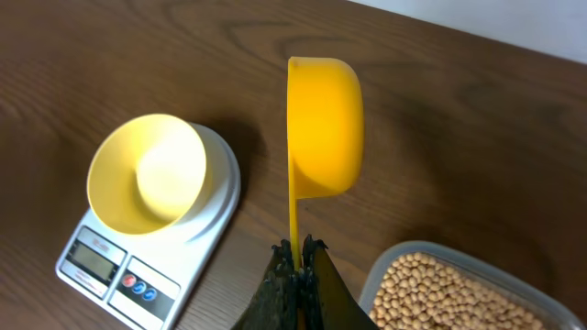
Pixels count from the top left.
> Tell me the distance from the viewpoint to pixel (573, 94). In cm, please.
34.4
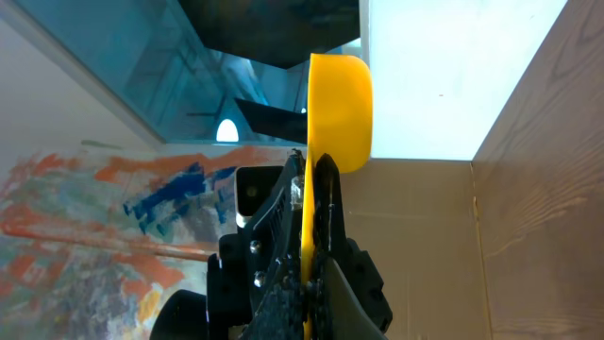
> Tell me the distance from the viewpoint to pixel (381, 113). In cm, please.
93.7
